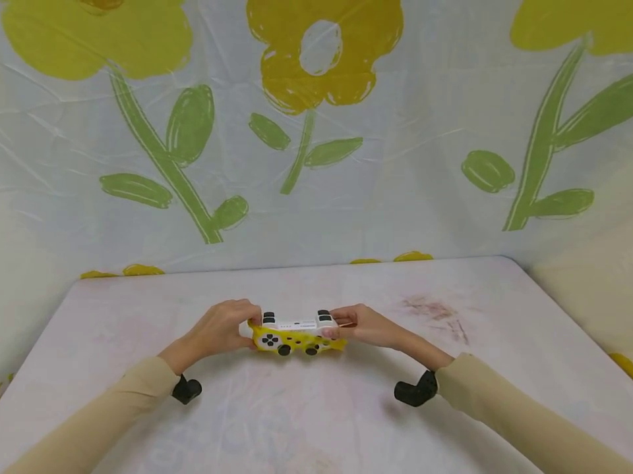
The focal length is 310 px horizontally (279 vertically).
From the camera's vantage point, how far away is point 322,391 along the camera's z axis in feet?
1.61

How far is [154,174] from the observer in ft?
1.61

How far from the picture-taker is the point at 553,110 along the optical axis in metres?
0.53

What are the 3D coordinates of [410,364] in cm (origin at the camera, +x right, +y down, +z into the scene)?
(15.1, 23.1, 54.1)

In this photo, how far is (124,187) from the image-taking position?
0.49 m

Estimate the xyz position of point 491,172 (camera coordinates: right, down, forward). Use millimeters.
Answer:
(303, -124, 598)

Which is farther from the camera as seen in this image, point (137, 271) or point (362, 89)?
point (137, 271)

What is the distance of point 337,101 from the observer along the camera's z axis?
1.443 feet

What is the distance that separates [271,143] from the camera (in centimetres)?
46.9

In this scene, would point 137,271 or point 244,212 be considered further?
point 137,271

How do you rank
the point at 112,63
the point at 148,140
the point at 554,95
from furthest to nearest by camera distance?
the point at 554,95, the point at 148,140, the point at 112,63

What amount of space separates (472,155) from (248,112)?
381 millimetres

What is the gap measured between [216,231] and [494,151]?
1.685 ft

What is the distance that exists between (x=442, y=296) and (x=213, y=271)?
0.50 metres

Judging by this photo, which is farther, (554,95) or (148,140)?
(554,95)

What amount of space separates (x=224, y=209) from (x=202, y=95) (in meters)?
0.22

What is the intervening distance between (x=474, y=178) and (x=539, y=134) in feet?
0.35

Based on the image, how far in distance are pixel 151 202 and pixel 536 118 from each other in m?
0.65

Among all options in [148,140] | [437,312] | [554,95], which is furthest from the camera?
[437,312]

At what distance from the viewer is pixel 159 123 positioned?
434 mm

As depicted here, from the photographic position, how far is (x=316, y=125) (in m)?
0.46

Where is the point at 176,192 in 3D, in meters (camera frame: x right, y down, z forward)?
(-0.253, -0.089, 0.526)

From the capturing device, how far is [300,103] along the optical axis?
1.409 feet
